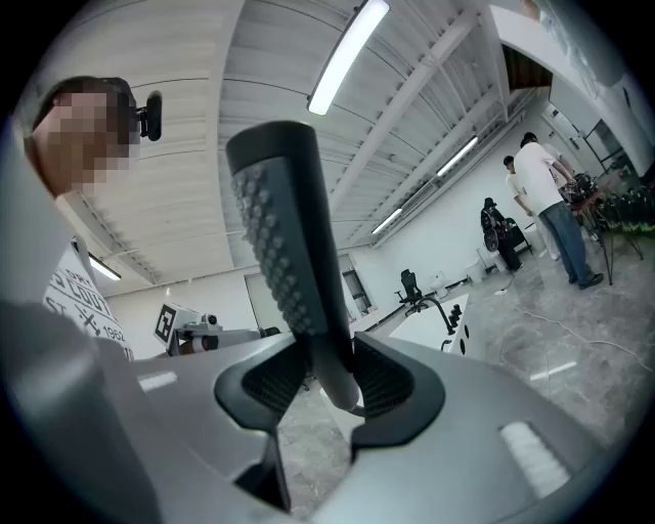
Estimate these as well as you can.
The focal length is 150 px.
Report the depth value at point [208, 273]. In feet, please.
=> 9.4 feet
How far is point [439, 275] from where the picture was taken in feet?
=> 12.9 feet
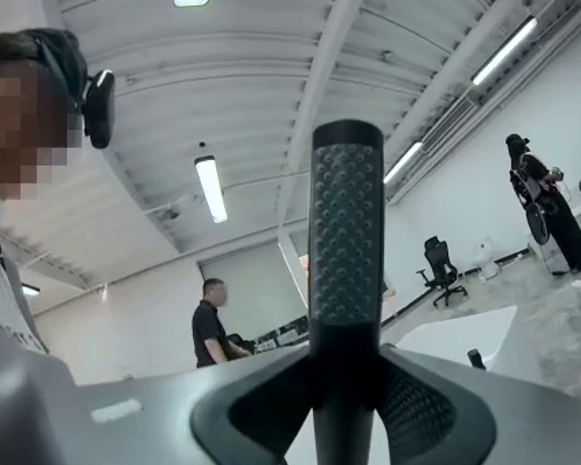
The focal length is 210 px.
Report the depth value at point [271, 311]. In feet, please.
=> 12.0 feet
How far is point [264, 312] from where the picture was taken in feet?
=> 11.9 feet
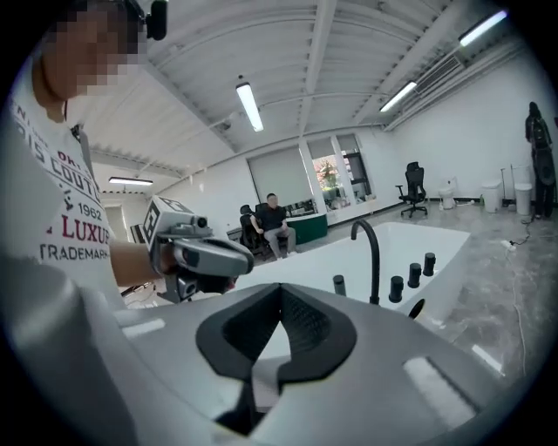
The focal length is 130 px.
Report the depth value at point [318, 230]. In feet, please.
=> 10.0 feet
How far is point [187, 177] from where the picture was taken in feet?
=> 11.2 feet
